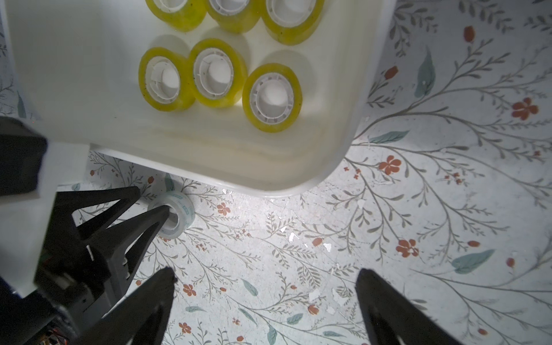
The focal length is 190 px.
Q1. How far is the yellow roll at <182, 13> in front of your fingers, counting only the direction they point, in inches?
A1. 4.9 inches.

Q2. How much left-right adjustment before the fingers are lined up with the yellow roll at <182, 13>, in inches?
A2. 2.7 inches left.

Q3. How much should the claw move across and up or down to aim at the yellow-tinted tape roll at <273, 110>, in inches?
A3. 0.1 inches right and 2.1 inches up.

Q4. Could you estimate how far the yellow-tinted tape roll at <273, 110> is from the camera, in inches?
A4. 6.7 inches.

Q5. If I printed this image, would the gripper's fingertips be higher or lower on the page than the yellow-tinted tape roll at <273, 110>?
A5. Lower.

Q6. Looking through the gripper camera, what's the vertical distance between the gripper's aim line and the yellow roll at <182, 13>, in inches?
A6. 4.8 inches up.

